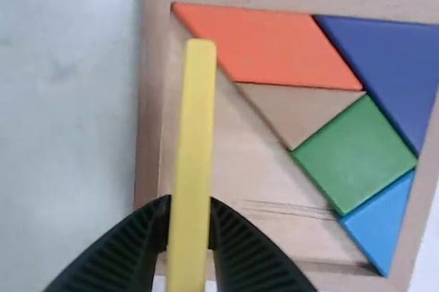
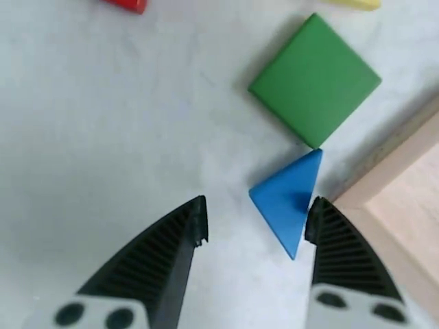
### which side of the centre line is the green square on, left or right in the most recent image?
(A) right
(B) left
A

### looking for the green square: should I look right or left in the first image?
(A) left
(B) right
B

